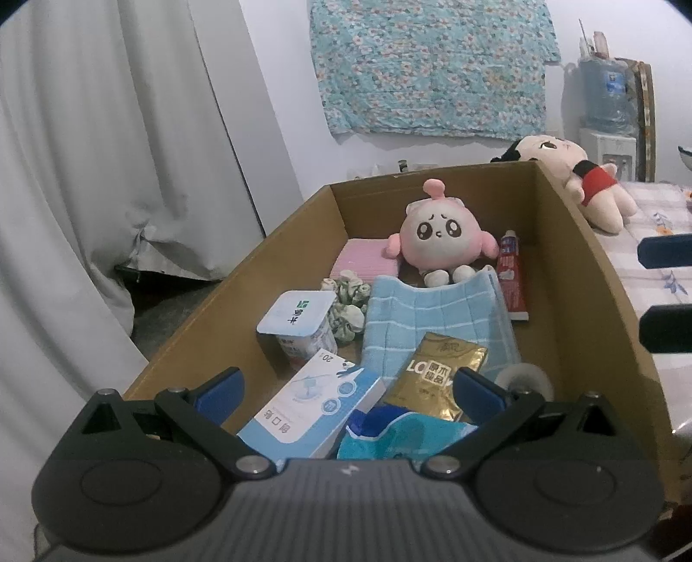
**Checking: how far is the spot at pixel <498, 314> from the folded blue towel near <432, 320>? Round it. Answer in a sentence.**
The spot at pixel <498, 314> and the folded blue towel near <432, 320> sit about 2 in from each other.

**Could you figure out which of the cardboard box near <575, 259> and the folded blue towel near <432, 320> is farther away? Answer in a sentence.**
Ranking the cardboard box near <575, 259> and the folded blue towel near <432, 320> by depth, the farther comes out as the folded blue towel.

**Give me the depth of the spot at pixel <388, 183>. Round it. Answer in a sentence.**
The depth of the spot at pixel <388, 183> is 15 in.

